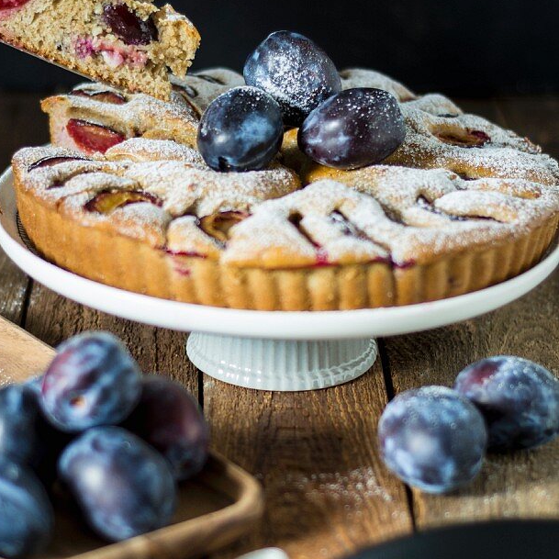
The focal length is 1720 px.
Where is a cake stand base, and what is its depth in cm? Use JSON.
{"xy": [280, 360], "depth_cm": 76.5}
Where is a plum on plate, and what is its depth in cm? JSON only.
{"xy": [118, 482], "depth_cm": 60.9}
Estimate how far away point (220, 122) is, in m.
0.754
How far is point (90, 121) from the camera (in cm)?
84.5
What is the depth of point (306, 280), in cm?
70.8
